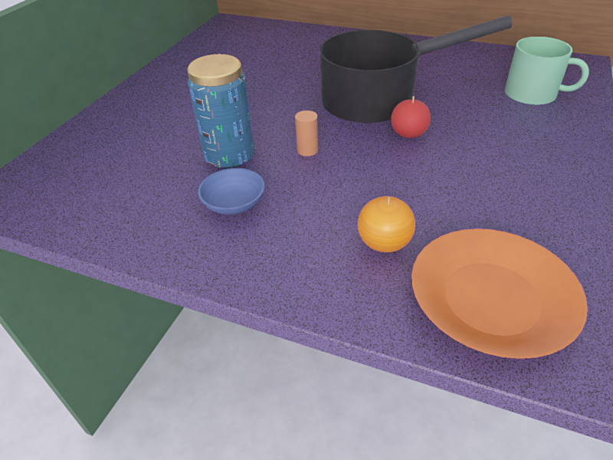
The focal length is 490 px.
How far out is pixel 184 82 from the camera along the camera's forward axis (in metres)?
0.97

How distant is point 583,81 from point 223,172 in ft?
2.07

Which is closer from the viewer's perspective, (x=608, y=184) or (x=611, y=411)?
(x=611, y=411)

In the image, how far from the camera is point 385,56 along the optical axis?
91.4 centimetres

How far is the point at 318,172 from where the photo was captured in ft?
2.42

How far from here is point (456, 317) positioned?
530 mm

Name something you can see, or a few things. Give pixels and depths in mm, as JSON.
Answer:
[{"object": "jar", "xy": [221, 110], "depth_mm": 681}, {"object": "mug", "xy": [541, 72], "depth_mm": 823}, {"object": "cylinder", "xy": [306, 133], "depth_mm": 742}, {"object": "pot", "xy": [381, 53], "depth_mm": 913}]

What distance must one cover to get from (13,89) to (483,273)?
749mm

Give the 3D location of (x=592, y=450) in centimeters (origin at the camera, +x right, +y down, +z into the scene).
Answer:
(64.6, 49.8, 109.9)

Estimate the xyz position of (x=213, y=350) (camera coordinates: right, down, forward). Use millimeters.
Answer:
(-254, 329, 1326)

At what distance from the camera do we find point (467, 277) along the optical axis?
57.2 centimetres

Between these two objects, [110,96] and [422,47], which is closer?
[422,47]

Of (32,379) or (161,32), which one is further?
(32,379)

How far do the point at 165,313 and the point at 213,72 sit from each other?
2.832ft

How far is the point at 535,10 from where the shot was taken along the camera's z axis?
986mm

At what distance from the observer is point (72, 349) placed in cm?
103.0

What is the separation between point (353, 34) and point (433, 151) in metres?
0.29

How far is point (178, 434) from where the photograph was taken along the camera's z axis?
1.16 m
